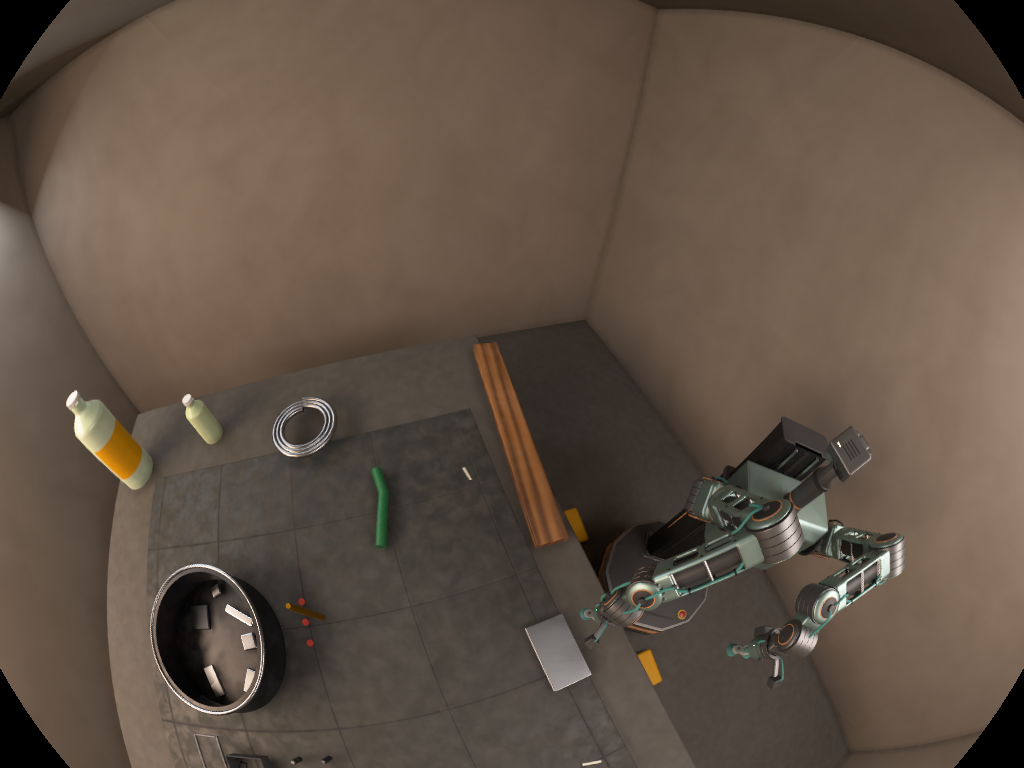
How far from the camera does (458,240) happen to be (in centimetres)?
206.5

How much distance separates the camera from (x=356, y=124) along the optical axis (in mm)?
1316

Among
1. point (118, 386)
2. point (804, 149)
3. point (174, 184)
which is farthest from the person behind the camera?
point (118, 386)

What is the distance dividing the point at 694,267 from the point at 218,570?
8.149 ft

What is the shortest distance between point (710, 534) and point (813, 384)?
101.6cm

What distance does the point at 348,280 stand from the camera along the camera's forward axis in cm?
195.4

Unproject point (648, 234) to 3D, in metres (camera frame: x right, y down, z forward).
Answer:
(0.898, -0.983, 2.062)

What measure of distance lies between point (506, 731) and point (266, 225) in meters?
2.360

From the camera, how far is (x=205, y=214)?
1.235 metres

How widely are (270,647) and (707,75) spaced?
2.929 meters

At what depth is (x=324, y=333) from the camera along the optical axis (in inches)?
84.34

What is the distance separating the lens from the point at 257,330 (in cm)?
188.3

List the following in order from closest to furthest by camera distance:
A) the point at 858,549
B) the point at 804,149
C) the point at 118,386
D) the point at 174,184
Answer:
1. the point at 858,549
2. the point at 804,149
3. the point at 174,184
4. the point at 118,386

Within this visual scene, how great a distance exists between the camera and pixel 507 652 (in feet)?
2.362

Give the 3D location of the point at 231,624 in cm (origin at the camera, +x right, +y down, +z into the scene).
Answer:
(-79.6, 68.3, 60.6)

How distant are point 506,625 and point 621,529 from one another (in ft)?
3.901

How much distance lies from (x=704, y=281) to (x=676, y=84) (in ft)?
4.045

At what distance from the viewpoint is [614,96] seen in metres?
1.618

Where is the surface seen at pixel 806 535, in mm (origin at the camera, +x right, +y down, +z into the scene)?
(804, 414, 663)

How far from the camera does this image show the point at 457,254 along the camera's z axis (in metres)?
2.136

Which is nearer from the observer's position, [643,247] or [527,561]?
[527,561]

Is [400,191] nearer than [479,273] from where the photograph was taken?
Yes
